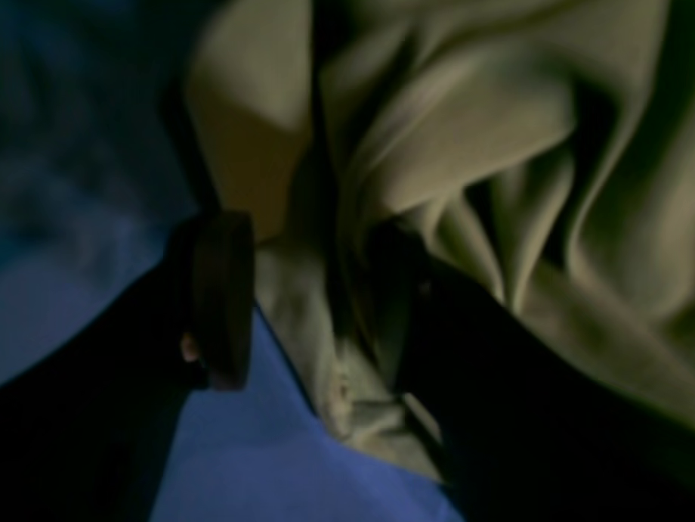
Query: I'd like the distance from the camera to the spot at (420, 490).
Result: Maybe 16.8 cm.
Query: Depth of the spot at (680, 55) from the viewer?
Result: The spot at (680, 55) sits about 11.4 cm away.
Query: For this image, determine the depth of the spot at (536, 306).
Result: Approximately 13.0 cm.
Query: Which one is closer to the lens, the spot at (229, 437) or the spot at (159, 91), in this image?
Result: The spot at (159, 91), it seems.
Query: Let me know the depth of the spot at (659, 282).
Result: About 13.0 cm from the camera.
